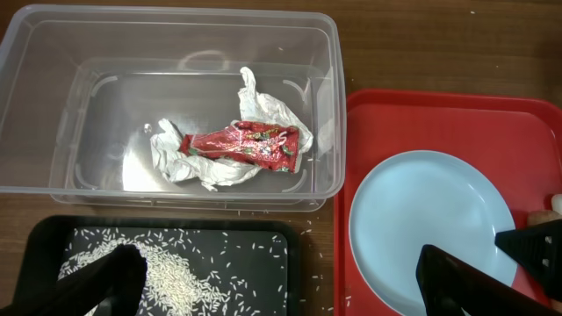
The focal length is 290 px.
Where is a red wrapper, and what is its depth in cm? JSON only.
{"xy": [260, 144], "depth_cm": 32.0}
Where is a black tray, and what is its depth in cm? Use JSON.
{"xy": [255, 266], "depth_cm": 31.5}
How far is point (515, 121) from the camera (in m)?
0.36
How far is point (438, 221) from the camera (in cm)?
32.5
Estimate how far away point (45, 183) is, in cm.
32.7
